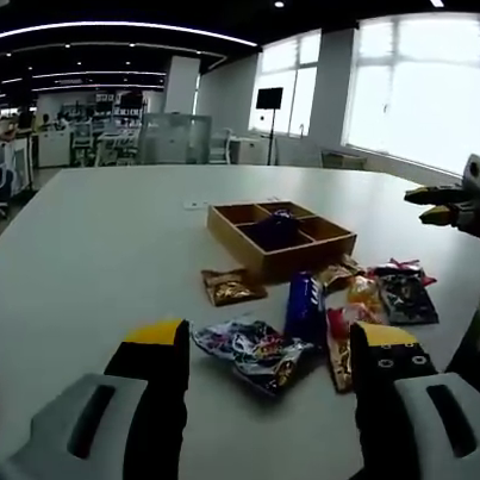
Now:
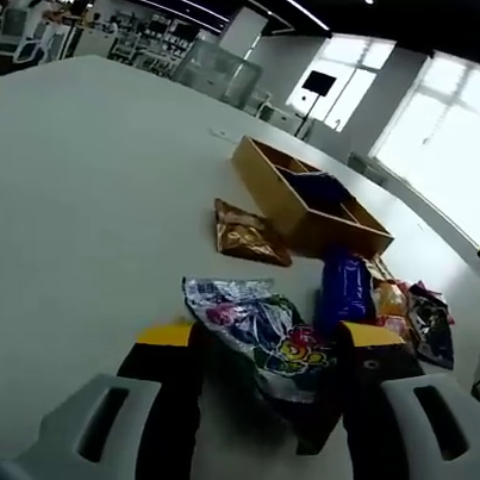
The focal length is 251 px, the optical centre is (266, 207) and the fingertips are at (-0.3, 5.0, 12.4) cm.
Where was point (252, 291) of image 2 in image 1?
[235, 324]
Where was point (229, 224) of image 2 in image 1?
[215, 286]
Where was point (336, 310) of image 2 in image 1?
[294, 317]
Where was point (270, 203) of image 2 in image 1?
[241, 254]
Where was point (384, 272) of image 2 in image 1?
[352, 267]
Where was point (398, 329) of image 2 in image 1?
[357, 312]
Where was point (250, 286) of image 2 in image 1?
[234, 322]
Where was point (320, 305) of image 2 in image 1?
[287, 317]
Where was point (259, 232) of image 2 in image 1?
[237, 283]
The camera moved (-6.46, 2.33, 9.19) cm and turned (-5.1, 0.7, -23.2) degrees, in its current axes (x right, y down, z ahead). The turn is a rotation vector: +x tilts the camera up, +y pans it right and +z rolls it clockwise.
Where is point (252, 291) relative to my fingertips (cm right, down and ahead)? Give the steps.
In image 1: (235, 324)
Lens distortion: too large to triangulate
Estimated depth ~ 13.6 cm
Right of the camera ~ -0.8 cm
Down from the camera ~ 4.7 cm
From the fingertips = (right, down, depth) - fingertips = (-0.8, 4.7, 13.6) - (-0.3, 5.0, 12.4) = (-0.5, -0.3, 1.2) cm
Is that point where the fingertips would close? maybe
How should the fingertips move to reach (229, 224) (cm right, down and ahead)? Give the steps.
In image 1: (215, 286)
Lens distortion: too large to triangulate
Estimated depth ~ 21.0 cm
Right of the camera = (x - centre x) * depth / focal length = (229 - 266) * 21.0 / 251 = -3.1 cm
Down from the camera = (y - centre y) * depth / focal length = (224 - 207) * 21.0 / 251 = 1.4 cm
From the fingertips = (right, down, depth) - fingertips = (-3.1, 1.4, 21.0) - (-0.3, 5.0, 12.4) = (-2.8, -3.6, 8.6) cm
Is that point where the fingertips would close? no
